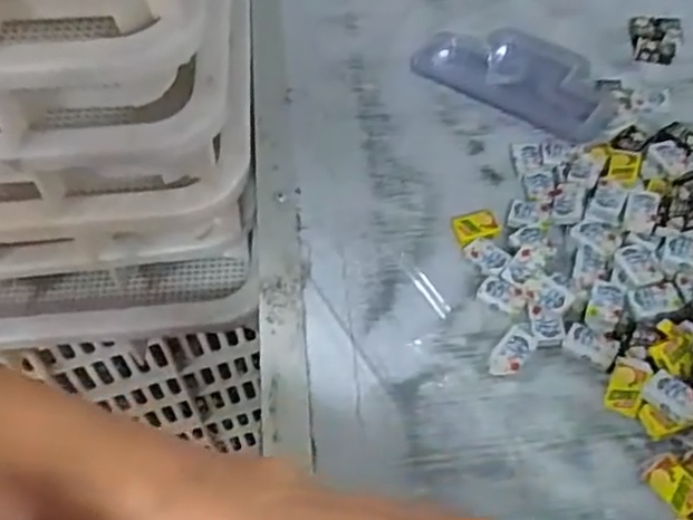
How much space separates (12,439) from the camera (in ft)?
0.94

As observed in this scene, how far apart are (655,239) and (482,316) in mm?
107

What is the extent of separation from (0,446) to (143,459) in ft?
0.18

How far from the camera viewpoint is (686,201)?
420mm

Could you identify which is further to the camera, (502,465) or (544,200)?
(544,200)

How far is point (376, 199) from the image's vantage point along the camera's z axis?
0.47 m

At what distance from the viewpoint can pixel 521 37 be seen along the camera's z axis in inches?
21.62

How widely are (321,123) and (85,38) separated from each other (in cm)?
18.5

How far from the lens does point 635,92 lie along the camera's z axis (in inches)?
20.07

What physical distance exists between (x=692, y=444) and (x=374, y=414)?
15.3cm

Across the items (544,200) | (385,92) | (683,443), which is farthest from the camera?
(385,92)

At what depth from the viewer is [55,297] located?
614 millimetres

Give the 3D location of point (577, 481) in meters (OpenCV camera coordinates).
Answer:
(0.110, 0.106, 0.357)

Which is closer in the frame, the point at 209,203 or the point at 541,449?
the point at 541,449

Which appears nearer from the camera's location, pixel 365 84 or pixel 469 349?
pixel 469 349

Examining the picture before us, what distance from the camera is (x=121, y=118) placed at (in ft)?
1.46

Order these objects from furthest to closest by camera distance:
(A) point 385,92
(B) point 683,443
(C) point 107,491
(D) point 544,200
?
1. (A) point 385,92
2. (D) point 544,200
3. (B) point 683,443
4. (C) point 107,491

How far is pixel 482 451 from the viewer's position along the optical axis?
14.46 inches

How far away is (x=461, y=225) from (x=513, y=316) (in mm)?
67

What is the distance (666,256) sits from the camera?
408mm

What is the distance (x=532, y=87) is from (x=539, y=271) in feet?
0.55

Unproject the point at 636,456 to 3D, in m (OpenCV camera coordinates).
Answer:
(0.141, 0.096, 0.362)

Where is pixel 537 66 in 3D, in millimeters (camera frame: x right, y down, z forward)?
(136, -138, 529)
